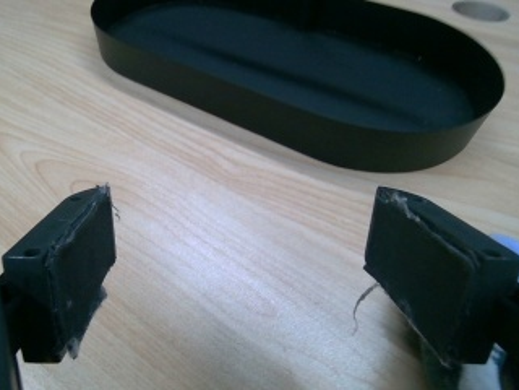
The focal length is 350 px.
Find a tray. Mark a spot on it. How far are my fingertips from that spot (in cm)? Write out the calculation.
Where the fingertips would meet: at (239, 215), depth ≈ 11.2 cm
Tray: at (291, 111), depth ≈ 19.2 cm
Forward = object depth - fingertip depth = 19.2 - 11.2 = 8.0 cm
Right of the fingertips ≈ 3.4 cm
Down from the fingertips ≈ -5.2 cm
Straight-line distance = √(forward² + right² + down²) = √(8.0² + 3.4² + (-5.2)²) = 10.1 cm
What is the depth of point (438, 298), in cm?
7.2
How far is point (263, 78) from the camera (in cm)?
25.9
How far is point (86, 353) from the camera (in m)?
0.14
